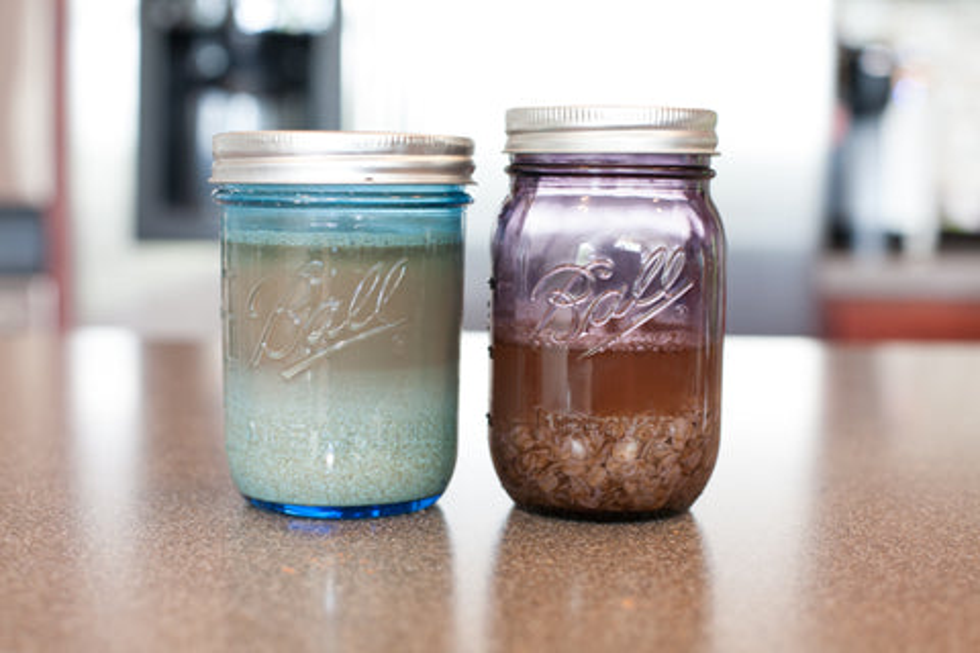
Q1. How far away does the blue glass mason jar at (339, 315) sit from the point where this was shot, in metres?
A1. 0.618 metres.

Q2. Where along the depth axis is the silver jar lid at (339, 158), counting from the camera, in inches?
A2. 23.9 inches.

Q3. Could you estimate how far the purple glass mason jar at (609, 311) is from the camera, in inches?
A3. 24.2 inches.

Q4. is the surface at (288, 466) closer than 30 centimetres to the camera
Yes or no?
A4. No.

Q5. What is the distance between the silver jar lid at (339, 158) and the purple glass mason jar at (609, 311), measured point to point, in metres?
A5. 0.101 metres.

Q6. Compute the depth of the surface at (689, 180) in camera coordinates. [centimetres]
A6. 62.6 centimetres.

